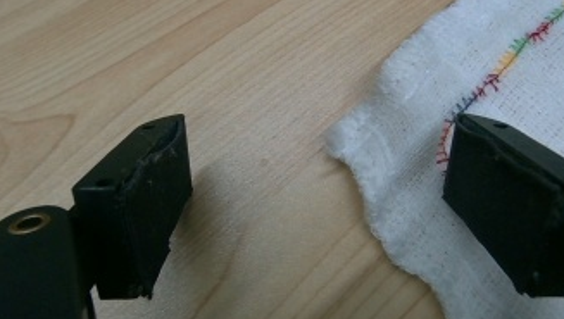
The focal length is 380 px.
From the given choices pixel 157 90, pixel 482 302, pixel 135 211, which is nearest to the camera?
pixel 135 211

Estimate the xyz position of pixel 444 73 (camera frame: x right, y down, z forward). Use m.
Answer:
(0.052, -0.027, 0.116)

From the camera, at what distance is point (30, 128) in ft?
0.38

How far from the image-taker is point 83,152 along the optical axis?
11.1 cm

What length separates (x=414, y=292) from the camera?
94 mm

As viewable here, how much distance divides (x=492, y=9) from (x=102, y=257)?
144mm

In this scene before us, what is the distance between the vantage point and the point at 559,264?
2.61 inches

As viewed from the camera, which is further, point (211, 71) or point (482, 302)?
point (211, 71)

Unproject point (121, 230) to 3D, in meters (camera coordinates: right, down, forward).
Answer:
(-0.027, 0.012, 0.065)

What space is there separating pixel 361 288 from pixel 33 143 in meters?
0.10

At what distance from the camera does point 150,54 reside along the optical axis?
0.13 meters

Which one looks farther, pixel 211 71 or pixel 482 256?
pixel 211 71

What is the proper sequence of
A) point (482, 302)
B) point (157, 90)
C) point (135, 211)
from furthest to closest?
point (157, 90), point (482, 302), point (135, 211)

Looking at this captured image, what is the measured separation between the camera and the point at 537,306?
0.286ft

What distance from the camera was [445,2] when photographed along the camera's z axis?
0.13 m

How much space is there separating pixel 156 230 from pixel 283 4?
9.5cm

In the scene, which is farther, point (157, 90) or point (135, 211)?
point (157, 90)

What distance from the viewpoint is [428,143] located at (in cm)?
10.5

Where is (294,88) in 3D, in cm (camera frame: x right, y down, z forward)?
(0.4, -2.3, 11.9)

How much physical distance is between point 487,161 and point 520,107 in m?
0.05

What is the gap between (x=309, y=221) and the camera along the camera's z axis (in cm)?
10.1

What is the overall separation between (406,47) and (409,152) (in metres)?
0.04

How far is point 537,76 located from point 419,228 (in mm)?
68
